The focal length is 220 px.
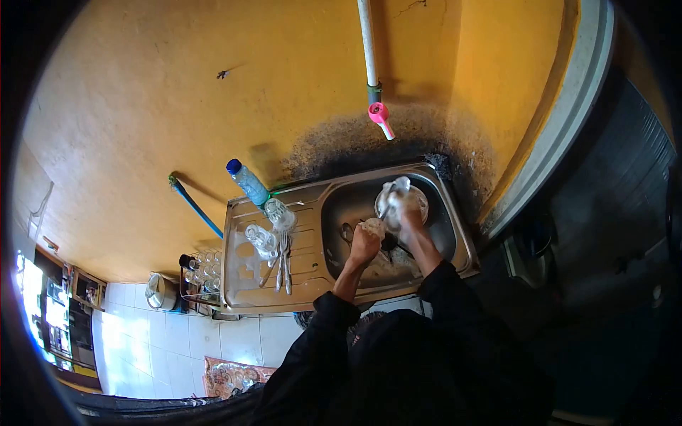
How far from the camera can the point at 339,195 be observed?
832 mm

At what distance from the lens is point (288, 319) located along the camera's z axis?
1.354 meters

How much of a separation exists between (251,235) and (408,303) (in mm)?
1143

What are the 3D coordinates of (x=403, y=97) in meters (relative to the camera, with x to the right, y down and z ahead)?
(0.135, -0.290, 0.473)

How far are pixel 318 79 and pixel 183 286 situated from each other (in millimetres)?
1153

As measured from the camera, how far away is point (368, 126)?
54.4 centimetres

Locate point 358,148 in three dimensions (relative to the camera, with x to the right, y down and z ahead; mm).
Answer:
(28, -191, 605)

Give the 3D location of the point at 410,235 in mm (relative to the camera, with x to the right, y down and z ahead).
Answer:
(123, 40, 425)

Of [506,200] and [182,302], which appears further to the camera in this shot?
[182,302]

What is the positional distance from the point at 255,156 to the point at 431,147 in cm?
53.2

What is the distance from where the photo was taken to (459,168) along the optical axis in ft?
1.801

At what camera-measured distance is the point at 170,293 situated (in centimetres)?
131.2

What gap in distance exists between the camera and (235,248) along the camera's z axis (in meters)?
0.620

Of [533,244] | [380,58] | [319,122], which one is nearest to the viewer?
[380,58]

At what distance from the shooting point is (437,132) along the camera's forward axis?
0.582 metres

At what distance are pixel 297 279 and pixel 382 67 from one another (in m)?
0.558

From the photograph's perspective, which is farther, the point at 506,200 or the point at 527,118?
the point at 506,200

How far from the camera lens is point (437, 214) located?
641 millimetres

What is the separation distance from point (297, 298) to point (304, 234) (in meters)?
0.182

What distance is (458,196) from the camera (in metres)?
0.577

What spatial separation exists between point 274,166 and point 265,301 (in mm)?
390

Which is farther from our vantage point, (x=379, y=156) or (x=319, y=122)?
(x=379, y=156)

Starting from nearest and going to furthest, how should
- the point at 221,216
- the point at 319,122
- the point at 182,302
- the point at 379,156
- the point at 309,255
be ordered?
the point at 319,122 → the point at 309,255 → the point at 379,156 → the point at 221,216 → the point at 182,302
